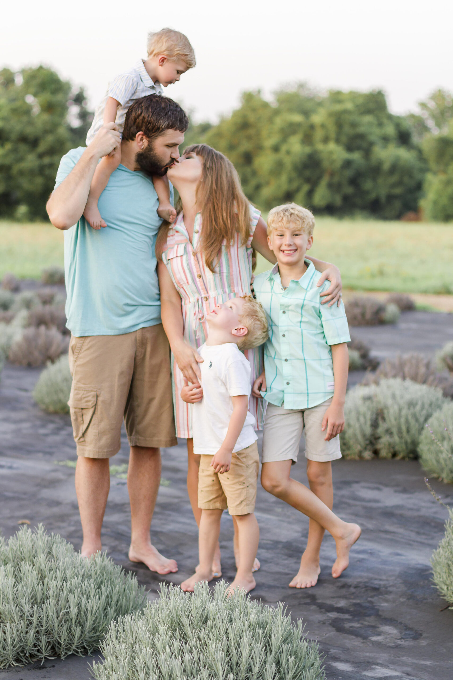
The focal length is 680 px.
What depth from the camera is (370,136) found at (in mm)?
44906

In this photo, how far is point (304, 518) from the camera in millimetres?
4469

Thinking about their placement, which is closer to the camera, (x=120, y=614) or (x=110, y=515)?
(x=120, y=614)

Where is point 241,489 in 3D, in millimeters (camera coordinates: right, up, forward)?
(68, -699, 3191)

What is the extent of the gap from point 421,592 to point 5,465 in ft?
11.5

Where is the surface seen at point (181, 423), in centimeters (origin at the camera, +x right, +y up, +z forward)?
(-23, -41, 340)

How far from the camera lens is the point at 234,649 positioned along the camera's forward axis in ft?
6.93

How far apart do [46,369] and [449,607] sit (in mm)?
5911

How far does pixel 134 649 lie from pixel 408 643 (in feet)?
3.99

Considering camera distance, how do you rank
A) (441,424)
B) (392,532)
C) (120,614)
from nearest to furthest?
(120,614) < (392,532) < (441,424)

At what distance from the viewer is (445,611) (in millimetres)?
3096

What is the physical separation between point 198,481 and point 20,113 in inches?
1761

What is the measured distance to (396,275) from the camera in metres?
24.7

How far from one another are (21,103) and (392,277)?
30.1 m

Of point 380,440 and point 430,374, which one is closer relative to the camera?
point 380,440

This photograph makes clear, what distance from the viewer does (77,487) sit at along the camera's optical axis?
3.52 meters

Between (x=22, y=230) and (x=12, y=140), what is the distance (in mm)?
11115

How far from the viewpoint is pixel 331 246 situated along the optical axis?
3053 cm

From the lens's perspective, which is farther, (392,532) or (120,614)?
(392,532)

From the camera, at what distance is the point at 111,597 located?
2789 millimetres

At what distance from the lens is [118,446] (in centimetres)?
347

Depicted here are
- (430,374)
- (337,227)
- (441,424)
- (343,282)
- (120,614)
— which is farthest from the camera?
(337,227)

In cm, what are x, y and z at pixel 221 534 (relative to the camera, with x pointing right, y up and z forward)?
(-3, -118, 413)
